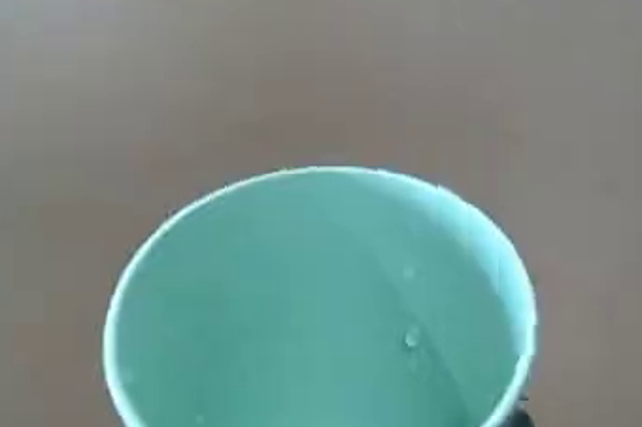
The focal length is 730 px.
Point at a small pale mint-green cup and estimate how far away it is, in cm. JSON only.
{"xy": [321, 333], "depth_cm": 15.9}
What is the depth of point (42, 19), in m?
0.365
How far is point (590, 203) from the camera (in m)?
0.264
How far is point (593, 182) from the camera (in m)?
0.273
